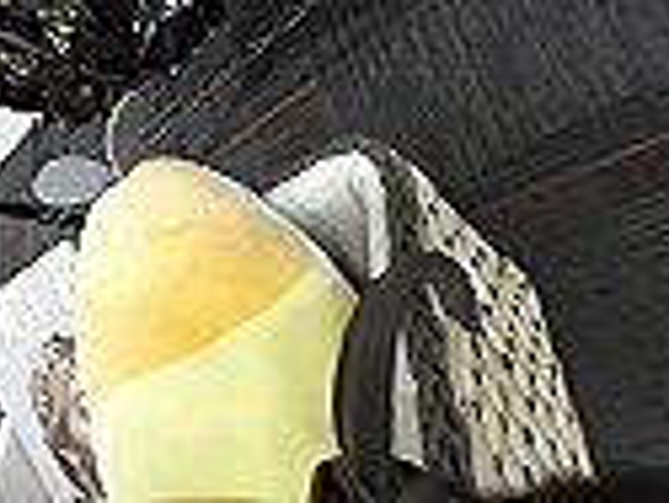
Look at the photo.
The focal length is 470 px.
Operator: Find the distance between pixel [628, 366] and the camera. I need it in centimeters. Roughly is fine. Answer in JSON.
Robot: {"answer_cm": 46}
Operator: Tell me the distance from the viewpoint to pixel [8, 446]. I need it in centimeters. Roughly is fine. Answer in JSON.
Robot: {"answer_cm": 35}
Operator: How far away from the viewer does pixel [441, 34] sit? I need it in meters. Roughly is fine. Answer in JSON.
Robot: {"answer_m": 0.62}
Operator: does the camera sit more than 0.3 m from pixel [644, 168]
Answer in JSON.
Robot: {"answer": true}
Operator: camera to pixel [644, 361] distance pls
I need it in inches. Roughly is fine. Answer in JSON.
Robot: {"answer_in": 18}
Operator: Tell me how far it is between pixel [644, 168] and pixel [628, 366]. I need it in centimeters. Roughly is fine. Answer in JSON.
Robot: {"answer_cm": 19}
